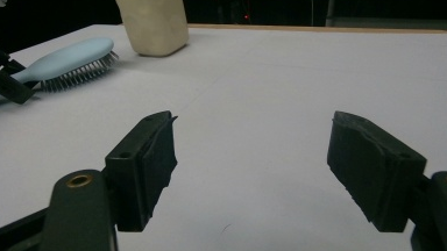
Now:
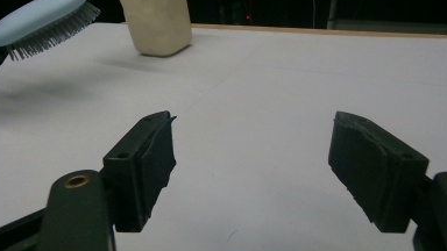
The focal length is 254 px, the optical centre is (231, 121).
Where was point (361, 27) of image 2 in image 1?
[359, 24]
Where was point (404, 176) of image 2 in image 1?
on the gripper
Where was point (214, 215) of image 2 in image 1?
[209, 210]
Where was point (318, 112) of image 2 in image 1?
[312, 108]
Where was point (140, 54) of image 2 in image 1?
[137, 54]
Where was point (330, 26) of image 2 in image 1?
[328, 23]
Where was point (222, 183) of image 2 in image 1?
[217, 179]
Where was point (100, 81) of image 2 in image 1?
[98, 82]
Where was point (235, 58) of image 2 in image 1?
[231, 57]
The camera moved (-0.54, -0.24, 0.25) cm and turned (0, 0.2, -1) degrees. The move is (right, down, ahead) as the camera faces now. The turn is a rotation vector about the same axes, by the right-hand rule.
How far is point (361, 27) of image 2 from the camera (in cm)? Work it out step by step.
Same point in image 1: (359, 24)
Lens distortion: small
With the camera's turn undone = (359, 24) rotated by (0, -0.2, 1) degrees = (360, 26)
Disparity in x = 360 − 361 = -1 px, too small to triangulate
Depth ≈ 151.2 cm
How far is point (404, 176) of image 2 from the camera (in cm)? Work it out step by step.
Same point in image 1: it moves with the camera, so can't triangulate
Depth ≈ 6.8 cm
